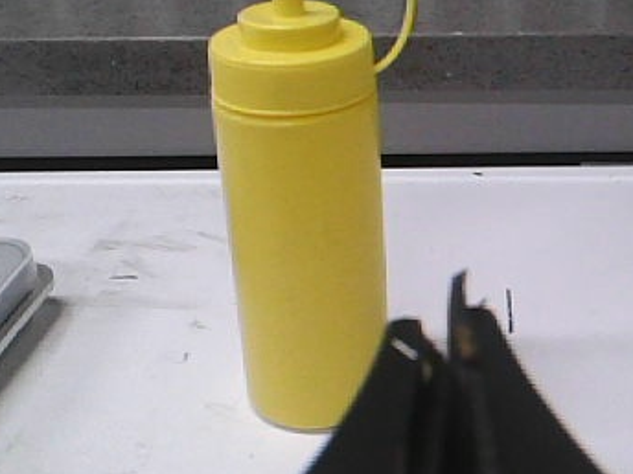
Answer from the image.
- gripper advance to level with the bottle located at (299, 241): 206 millimeters
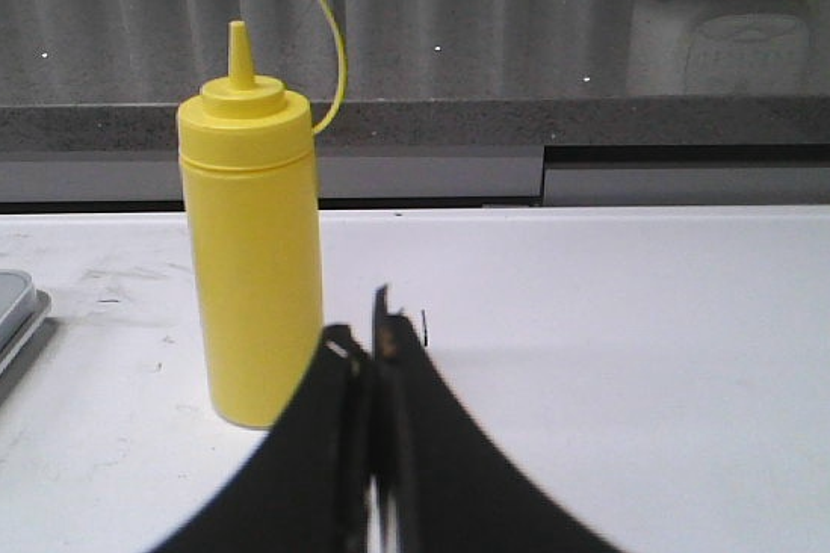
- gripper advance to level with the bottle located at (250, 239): 205 millimeters
